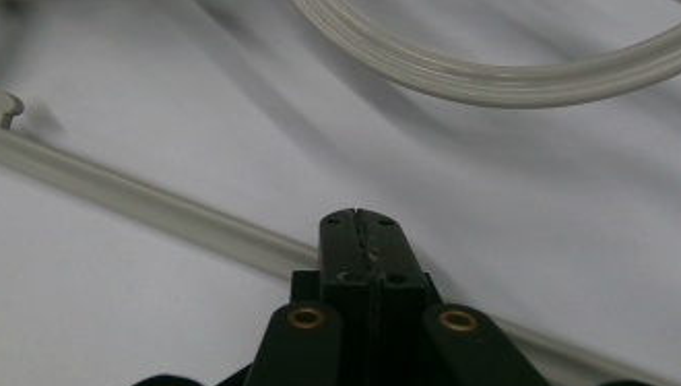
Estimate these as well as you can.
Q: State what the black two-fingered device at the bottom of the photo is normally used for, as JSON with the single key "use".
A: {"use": "gripping and holding objects"}
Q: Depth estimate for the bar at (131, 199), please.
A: It's roughly 5.2 inches from the lens.
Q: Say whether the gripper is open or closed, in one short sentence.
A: The gripper is closed.
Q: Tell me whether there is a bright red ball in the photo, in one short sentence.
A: No, there is no bright red ball in the photo.
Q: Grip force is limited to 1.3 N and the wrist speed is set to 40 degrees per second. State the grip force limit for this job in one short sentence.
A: The grip force limit is 1.3 N.
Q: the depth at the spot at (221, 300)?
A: The spot at (221, 300) sits about 4.7 inches away.
